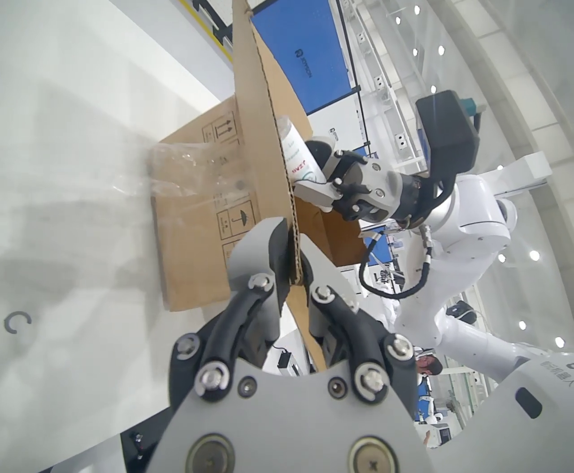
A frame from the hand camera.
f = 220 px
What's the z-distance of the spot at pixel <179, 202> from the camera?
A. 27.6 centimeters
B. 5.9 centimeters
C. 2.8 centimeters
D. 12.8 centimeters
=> A.
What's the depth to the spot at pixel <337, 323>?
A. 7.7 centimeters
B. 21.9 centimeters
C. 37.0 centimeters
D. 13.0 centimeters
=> A.
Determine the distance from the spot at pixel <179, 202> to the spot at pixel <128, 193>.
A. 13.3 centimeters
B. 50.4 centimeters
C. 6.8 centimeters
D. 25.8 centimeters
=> C.
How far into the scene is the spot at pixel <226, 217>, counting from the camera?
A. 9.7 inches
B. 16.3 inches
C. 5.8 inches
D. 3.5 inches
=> A.
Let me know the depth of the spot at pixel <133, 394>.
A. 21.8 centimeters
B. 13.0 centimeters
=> A.
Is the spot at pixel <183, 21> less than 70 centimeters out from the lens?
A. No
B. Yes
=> A.
